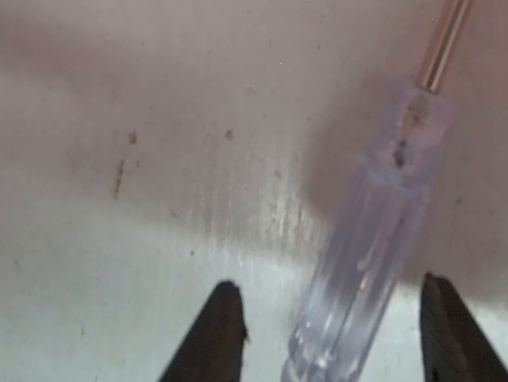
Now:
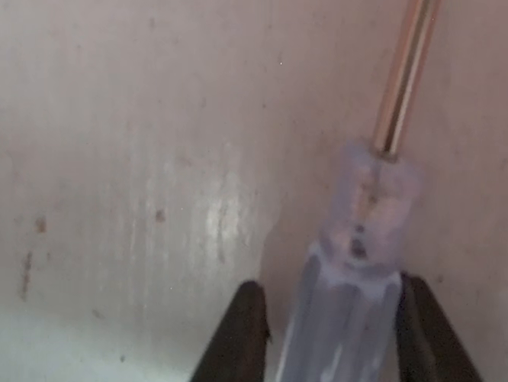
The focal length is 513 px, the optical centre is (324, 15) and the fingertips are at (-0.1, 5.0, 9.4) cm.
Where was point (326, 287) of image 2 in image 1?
[370, 188]
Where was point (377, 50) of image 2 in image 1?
[415, 3]
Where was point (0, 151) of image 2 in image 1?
[104, 76]
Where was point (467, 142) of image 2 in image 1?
[487, 84]
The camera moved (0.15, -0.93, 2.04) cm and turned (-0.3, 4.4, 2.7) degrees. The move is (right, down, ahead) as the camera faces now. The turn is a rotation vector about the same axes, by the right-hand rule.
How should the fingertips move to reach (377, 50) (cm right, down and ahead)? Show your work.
Same point in image 1: (415, 3)
Lens distortion: small
Without the rotation = (415, 3) rotated by (0.3, -4.4, -2.7) degrees = (374, -3)
Disparity in y = -3 − 50 = -53 px
Pixels from centre = -3 − 15 = -18 px
Depth = (focal length × move down − pixels from centre × move ahead) ÷ disparity = (513 × (-0.93) − (-18) × 2.04) ÷ (-53) = (-477.09 − (-36.72)) ÷ (-53) = -440.37 ÷ (-53) = 8.3 cm
Right of the camera = (x − centre x) × depth ÷ focal length = (377 − 324) × 8.3 ÷ 513 = 0.9 cm
Down from the camera = (y − centre y) × depth ÷ focal length = (50 − 15) × 8.3 ÷ 513 = 0.6 cm
From the fingertips = (right, down, depth) − fingertips = (0.9, 0.6, 8.3) − (-0.1, 5.0, 9.4) = (1.0, -4.4, -1.1) cm
Would closing now pinch that exact spot? no
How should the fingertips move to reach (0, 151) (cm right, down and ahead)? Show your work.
Same point in image 1: (104, 76)
Lens distortion: small
Without the rotation = (104, 76) rotated by (0.3, -4.4, -2.7) degrees = (59, 87)
Disparity in y = 87 − 151 = -64 px
Pixels from centre = 87 − 15 = 72 px
Depth = (focal length × move down − pixels from centre × move ahead) ÷ disparity = (513 × (-0.93) − 72 × 2.04) ÷ (-64) = (-477.09 − 146.88) ÷ (-64) = -623.97 ÷ (-64) = 9.7 cm
Right of the camera ≈ -6.1 cm
Down from the camera ≈ 2.4 cm
From the fingertips = (right, down, depth) − fingertips = (-6.1, 2.4, 9.7) − (-0.1, 5.0, 9.4) = (-6.0, -2.6, 0.3) cm
Would closing now pinch that exact spot? no
